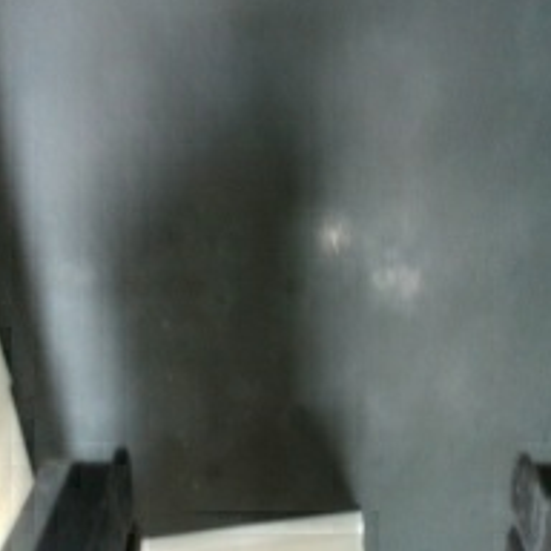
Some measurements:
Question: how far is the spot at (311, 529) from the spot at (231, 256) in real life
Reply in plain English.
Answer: Somewhere around 7.6 cm.

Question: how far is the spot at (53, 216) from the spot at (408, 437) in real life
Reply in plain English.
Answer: Somewhere around 12.0 cm.

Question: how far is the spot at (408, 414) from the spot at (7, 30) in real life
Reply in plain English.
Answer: Somewhere around 13.4 cm.

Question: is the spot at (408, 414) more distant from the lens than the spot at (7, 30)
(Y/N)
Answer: Y

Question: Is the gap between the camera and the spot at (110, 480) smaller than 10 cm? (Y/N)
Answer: Y

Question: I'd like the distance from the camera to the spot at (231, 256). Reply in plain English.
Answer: Roughly 13.2 cm.

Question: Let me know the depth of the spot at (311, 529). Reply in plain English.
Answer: The spot at (311, 529) sits about 17.3 cm away.

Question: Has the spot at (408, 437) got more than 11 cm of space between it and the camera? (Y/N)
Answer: Y

